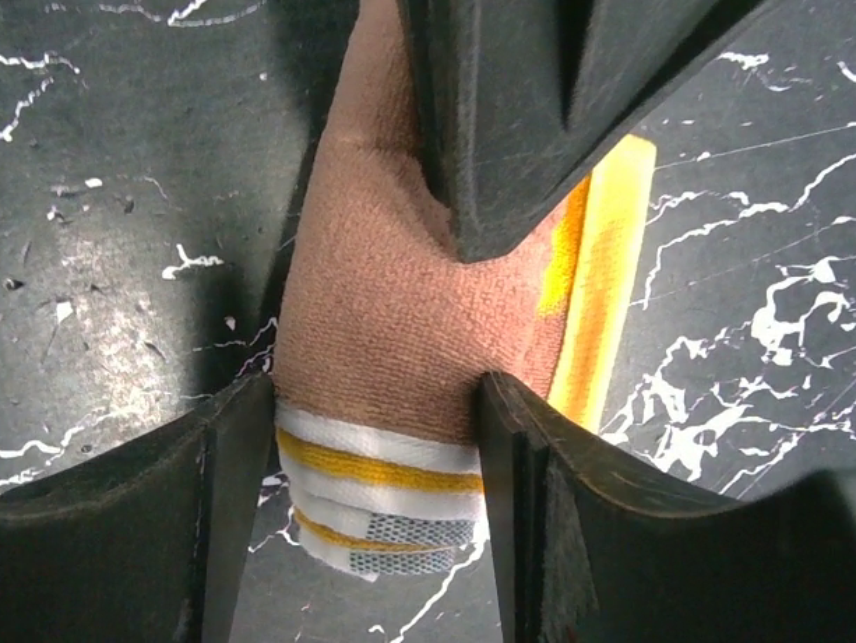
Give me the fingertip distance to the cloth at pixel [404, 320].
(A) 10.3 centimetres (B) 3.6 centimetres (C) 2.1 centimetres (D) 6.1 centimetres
(C) 2.1 centimetres
